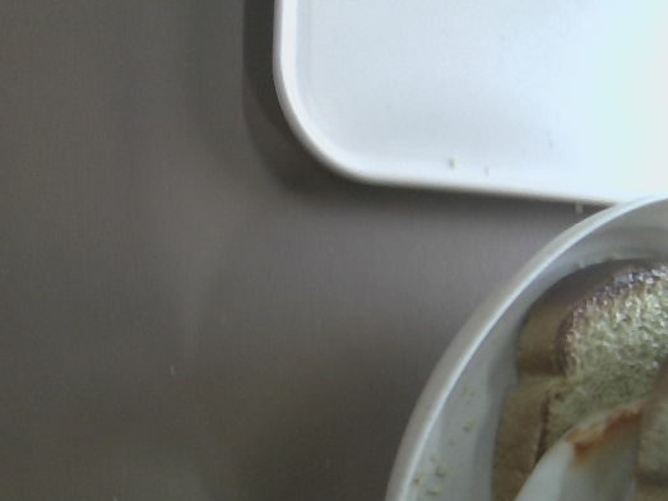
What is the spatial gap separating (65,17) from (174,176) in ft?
0.175

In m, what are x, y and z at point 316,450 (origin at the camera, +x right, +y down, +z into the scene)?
(-0.006, 0.068, 0.198)

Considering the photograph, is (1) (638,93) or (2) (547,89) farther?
(1) (638,93)

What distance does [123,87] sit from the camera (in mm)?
177

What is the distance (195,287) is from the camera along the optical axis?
18.4 centimetres

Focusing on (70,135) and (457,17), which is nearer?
(70,135)

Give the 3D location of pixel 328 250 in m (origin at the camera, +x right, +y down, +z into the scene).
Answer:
(-0.002, 0.000, 0.201)

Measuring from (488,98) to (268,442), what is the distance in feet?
0.480

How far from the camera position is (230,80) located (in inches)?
7.43

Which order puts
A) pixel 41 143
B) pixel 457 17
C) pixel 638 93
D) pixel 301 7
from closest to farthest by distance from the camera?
1. pixel 41 143
2. pixel 301 7
3. pixel 457 17
4. pixel 638 93

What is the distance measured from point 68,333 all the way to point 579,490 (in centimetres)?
14.5

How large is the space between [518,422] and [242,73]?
13.3cm

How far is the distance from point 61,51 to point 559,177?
0.590 ft

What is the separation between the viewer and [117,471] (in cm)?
17.4

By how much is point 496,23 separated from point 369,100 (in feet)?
0.208

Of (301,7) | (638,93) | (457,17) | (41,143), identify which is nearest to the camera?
(41,143)

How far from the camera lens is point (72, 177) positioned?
0.561ft

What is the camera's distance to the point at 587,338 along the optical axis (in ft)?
0.507

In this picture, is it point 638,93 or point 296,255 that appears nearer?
point 296,255

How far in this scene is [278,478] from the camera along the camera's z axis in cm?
19.3

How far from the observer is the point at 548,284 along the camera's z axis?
6.65 inches

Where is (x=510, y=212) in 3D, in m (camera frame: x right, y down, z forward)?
(0.068, -0.015, 0.230)

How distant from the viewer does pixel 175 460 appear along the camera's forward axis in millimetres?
181
